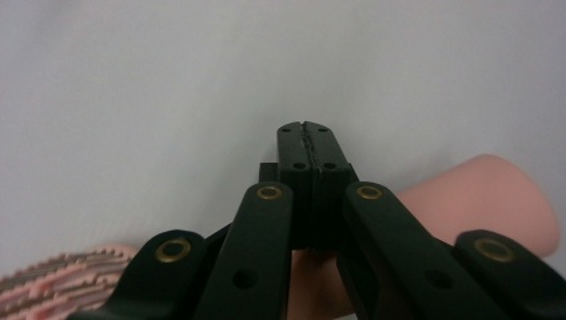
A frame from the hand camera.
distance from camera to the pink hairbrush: 4.7 inches.
